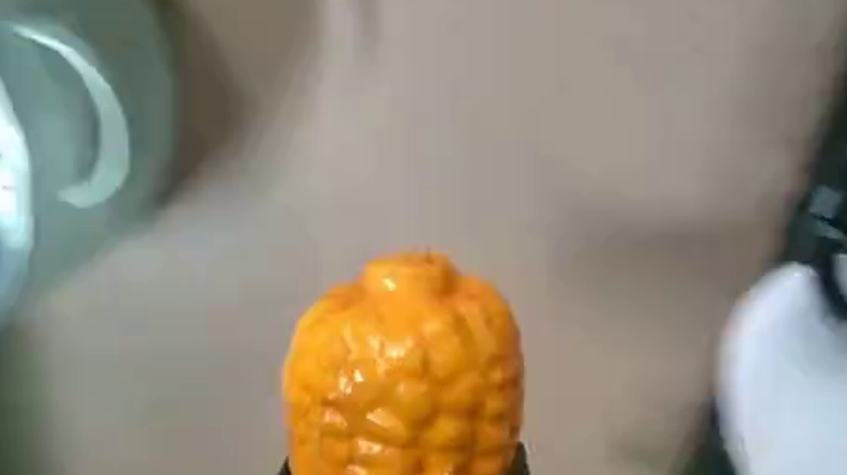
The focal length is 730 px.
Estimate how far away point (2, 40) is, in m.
0.268
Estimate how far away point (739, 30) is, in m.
0.344
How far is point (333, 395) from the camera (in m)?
0.111
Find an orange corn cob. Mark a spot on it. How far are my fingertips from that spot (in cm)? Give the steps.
Where the fingertips would meet: at (411, 473), depth ≈ 15.6 cm
Orange corn cob: at (404, 365), depth ≈ 10.9 cm
Ahead = object depth − fingertip depth = 10.9 − 15.6 = -4.7 cm
Right of the fingertips ≈ 0.2 cm
Down from the fingertips ≈ -3.3 cm
Straight-line distance = √(ahead² + right² + down²) = √((-4.7)² + 0.2² + (-3.3)²) = 5.7 cm
